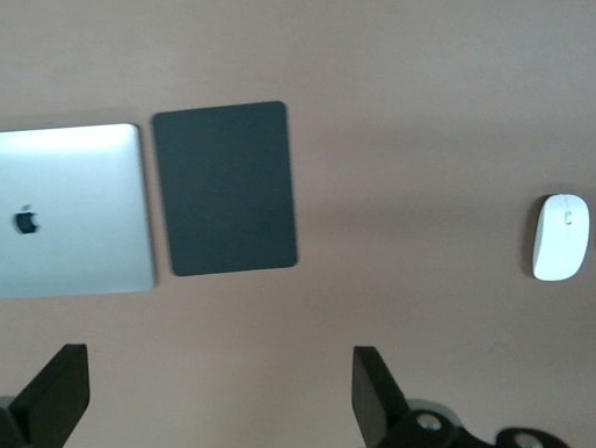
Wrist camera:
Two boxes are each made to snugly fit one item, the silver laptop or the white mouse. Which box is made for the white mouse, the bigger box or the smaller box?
the smaller box

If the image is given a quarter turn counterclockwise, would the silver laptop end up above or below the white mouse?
below

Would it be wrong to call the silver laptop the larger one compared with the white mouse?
no

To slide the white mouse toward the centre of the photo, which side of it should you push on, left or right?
right

